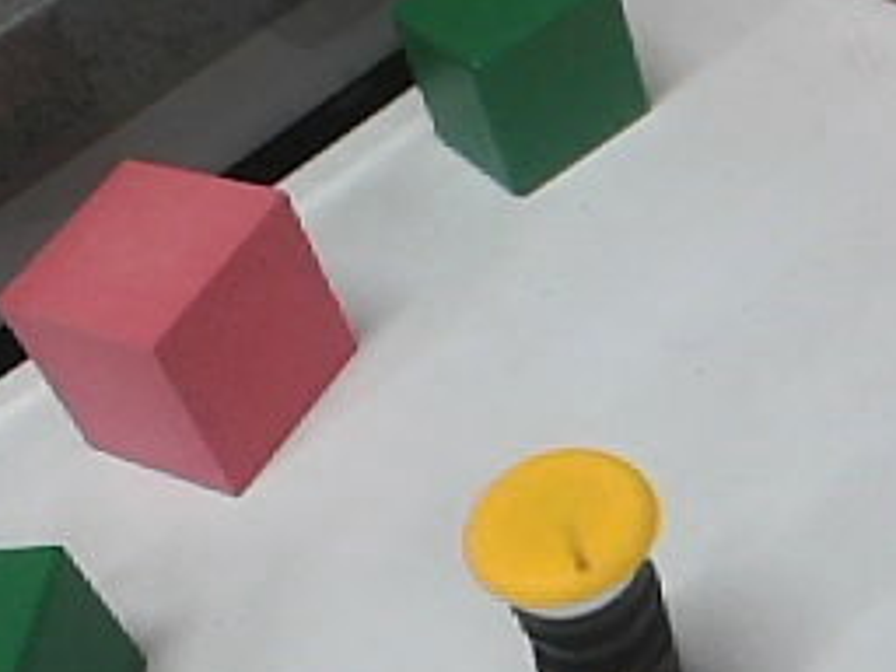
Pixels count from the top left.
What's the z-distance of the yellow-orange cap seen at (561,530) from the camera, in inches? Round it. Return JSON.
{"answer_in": 13}
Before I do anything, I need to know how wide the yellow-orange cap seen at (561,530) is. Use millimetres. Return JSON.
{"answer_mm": 35}
